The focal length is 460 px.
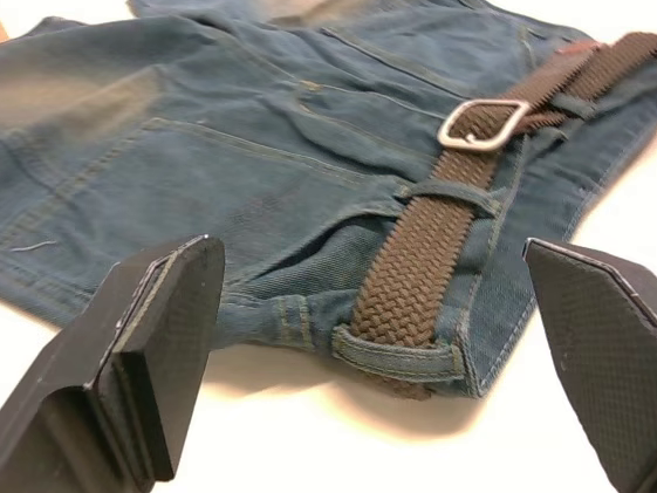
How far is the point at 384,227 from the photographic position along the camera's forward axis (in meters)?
0.24

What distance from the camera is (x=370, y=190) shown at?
0.27 metres

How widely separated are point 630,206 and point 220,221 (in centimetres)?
23.1

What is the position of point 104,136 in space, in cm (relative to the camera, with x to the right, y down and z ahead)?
(-15.5, -7.6, 32.2)

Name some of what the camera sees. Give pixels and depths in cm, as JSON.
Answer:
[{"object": "braided belt", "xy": [413, 280], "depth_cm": 19.6}, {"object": "buckle", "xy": [484, 124], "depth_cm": 27.1}]

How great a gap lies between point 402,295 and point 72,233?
7.45 inches

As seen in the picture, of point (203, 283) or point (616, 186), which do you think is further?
point (616, 186)

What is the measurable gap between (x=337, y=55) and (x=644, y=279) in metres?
0.35

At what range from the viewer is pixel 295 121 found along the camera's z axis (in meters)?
0.31

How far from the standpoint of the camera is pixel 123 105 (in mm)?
345

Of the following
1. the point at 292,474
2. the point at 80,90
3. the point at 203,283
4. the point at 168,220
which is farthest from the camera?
the point at 80,90

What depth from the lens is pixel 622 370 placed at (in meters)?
0.07

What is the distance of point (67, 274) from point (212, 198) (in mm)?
85

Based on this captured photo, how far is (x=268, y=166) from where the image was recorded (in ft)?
0.94

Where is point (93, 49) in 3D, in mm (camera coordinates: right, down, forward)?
(-195, -163, 385)

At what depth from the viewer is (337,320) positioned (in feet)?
0.63

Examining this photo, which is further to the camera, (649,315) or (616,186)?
(616,186)

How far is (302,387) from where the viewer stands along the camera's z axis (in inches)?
7.49
